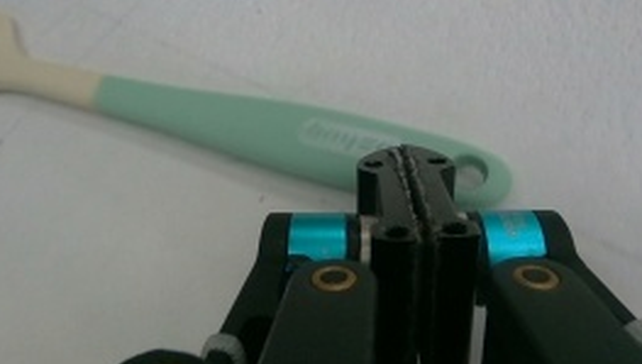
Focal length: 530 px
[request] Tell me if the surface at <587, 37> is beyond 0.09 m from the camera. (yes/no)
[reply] Yes.
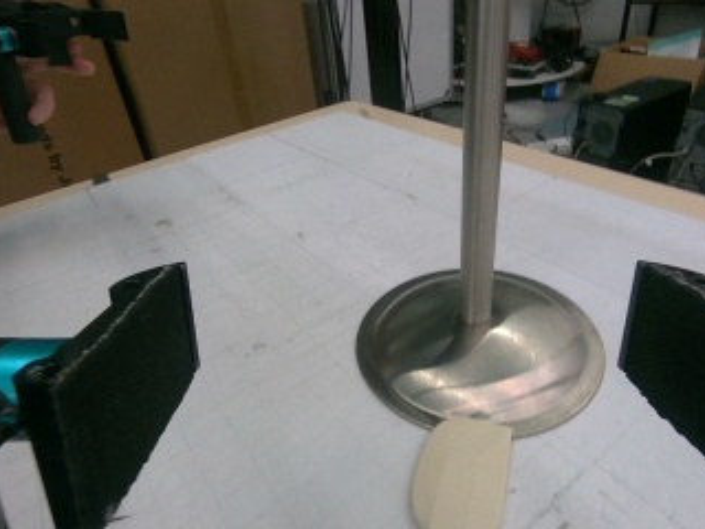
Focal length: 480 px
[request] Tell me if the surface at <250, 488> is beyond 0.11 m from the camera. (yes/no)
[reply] Yes.
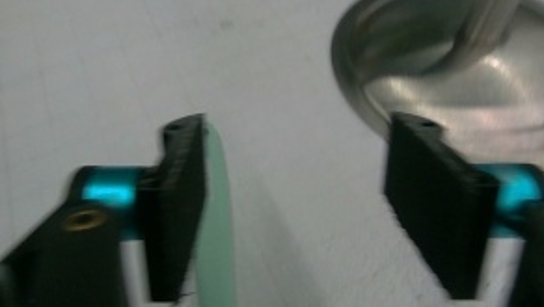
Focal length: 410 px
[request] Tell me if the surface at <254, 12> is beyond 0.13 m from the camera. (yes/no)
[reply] Yes.
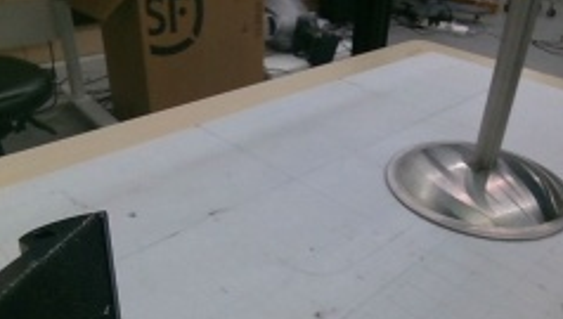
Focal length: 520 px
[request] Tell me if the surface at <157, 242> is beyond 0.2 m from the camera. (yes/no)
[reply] Yes.
